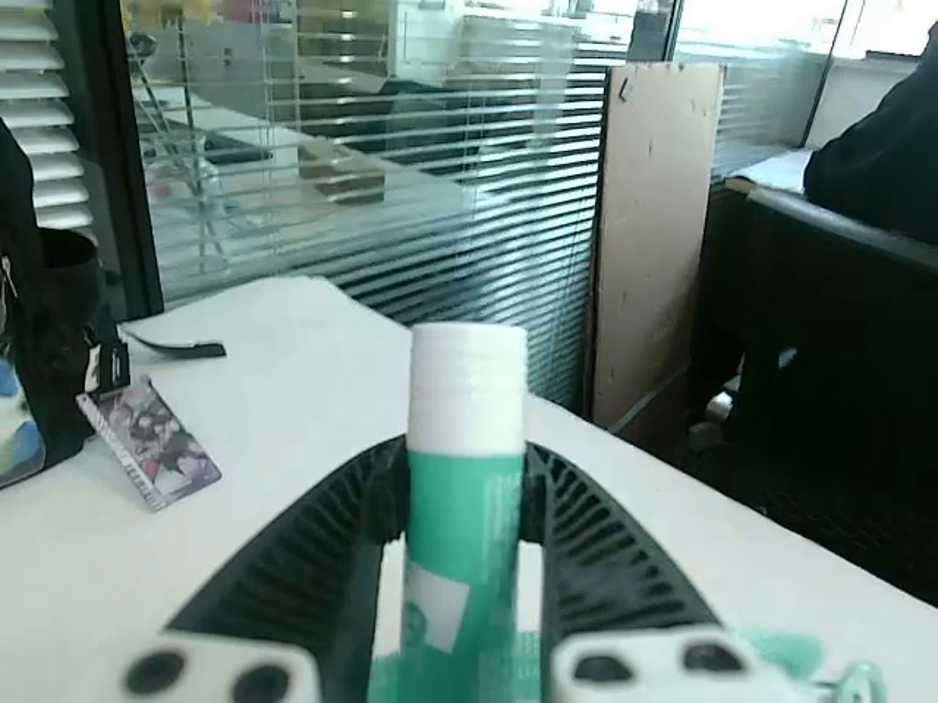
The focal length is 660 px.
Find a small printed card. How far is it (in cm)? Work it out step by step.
Pixel: (151, 443)
Edges: (118, 461), (178, 419)
Apparent span = √((178 − 118)² + (461 − 419)²) = 73 px
Actual span ≈ 5.1 cm
Depth = focal length × actual span / apparent span = 660 × 5.1 / 73 = 46.1 cm
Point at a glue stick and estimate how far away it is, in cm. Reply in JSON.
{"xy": [465, 454], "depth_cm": 12.3}
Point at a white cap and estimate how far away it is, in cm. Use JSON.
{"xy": [468, 393], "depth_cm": 12.4}
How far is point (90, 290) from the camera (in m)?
0.47
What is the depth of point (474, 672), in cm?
12.3
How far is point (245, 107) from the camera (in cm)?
72.9
